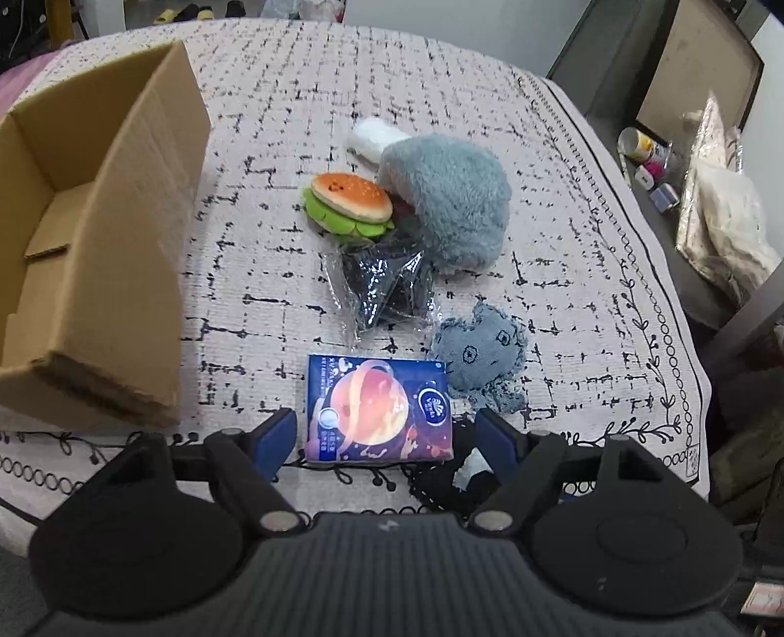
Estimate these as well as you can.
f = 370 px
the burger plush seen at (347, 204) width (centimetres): 5.6
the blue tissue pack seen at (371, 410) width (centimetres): 7.0
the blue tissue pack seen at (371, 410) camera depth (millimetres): 168
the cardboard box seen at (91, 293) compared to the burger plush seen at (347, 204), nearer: cardboard box
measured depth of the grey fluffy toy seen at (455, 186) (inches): 7.9
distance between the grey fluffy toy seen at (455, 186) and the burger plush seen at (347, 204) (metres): 0.066
